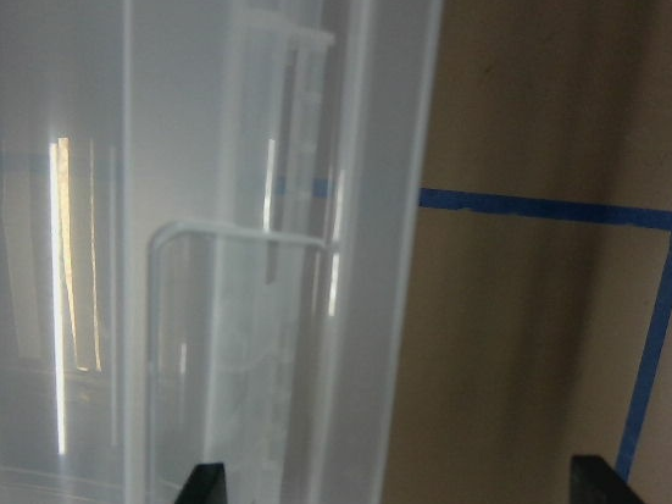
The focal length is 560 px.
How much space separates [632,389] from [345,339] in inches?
6.52

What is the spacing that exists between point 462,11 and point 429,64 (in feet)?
0.09

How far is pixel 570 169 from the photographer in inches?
11.28

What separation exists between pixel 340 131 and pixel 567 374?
7.27 inches

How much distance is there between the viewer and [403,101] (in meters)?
0.28

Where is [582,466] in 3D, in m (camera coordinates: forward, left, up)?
(0.135, -0.060, -0.053)

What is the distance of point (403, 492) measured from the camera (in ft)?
1.10

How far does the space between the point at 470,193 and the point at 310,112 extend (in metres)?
0.09

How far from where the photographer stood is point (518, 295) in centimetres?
30.4

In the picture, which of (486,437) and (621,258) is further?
(486,437)

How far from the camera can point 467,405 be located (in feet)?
1.05

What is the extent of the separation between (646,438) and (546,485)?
0.06 metres

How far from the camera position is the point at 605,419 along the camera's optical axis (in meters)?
0.32

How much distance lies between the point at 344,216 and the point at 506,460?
0.571ft

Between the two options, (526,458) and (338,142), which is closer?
(338,142)

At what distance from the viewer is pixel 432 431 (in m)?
0.33

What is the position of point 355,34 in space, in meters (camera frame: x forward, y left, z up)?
(0.278, -0.010, 0.106)

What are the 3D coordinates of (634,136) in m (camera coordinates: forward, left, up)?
(0.281, -0.151, 0.059)

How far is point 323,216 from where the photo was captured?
29.9 centimetres

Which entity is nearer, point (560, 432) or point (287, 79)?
point (287, 79)

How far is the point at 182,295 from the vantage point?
0.979 feet
